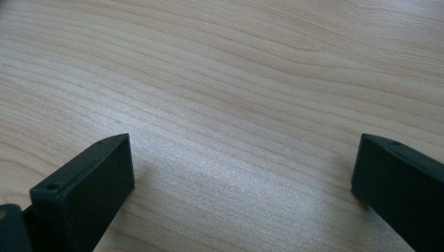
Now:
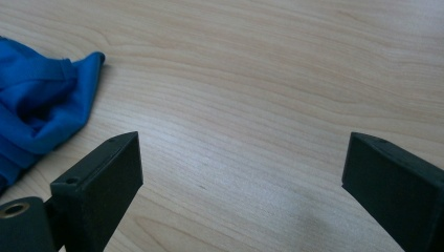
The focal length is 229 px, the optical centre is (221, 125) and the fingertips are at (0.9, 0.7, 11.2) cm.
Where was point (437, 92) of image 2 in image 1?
[408, 43]
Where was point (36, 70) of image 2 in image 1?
out of view
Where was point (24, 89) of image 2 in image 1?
out of view
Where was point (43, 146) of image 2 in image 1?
out of view
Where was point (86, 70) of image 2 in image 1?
out of view
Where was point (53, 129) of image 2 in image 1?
out of view
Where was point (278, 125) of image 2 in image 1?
[219, 74]
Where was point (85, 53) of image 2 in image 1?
out of view
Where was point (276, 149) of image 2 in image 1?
[215, 103]
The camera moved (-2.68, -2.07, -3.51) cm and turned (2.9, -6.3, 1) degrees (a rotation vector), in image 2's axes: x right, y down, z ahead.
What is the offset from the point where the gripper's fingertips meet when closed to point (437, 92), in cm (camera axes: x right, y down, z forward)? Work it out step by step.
In image 1: (408, 43)
Lens distortion: small
With the camera's turn undone = (408, 43) rotated by (-2.9, 6.3, -1) degrees = (449, 44)
Disparity in y = 44 − 92 = -48 px
Pixels from centre = 44 − 125 = -81 px
Depth = (focal length × move down − pixels from centre × move ahead) / disparity = (229 × (-2.07) − (-81) × (-3.51)) / (-48) = (-474.03 − 284.31) / (-48) = -758.34 / (-48) = 15.8 cm
Right of the camera ≈ 15.1 cm
Down from the camera ≈ -2.3 cm
Offset = (right, down, depth) − fingertips = (15.1, -2.3, 15.8) − (0.9, 0.7, 11.2) = (14.2, -3.0, 4.6) cm
Between the fingers? no
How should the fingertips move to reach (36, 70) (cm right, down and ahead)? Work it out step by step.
In image 1: out of view, so can't triangulate
Estimated depth ≈ 15.7 cm
Right of the camera ≈ -12.9 cm
Down from the camera ≈ -3.8 cm
Offset = (right, down, depth) − fingertips = (-12.9, -3.8, 15.7) − (0.9, 0.7, 11.2) = (-13.8, -4.5, 4.5) cm
Between the fingers? no
